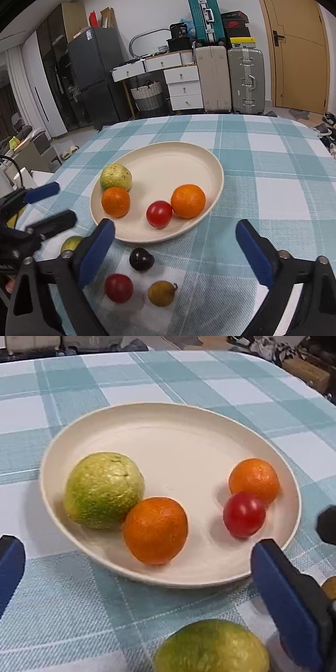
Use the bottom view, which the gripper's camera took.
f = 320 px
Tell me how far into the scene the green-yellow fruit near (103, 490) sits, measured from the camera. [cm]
Its depth is about 17.9 centimeters.
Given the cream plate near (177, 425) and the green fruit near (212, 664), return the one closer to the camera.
It's the green fruit.
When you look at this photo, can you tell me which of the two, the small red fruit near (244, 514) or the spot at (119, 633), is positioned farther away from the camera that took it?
Probably the small red fruit near (244, 514).
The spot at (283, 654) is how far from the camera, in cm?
Roughly 16.6 centimeters from the viewpoint.
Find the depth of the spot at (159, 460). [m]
About 0.268 meters from the camera.
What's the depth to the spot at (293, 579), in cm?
The camera is 8.7 centimeters from the spot at (293, 579).
